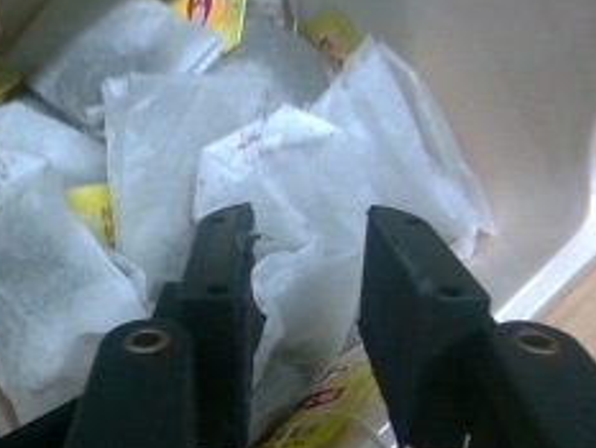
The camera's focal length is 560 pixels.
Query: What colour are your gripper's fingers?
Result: Your gripper's fingers are black.
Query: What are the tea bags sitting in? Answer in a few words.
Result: A white container
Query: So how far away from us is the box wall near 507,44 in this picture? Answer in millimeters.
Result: About 124 mm
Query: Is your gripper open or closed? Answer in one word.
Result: Open
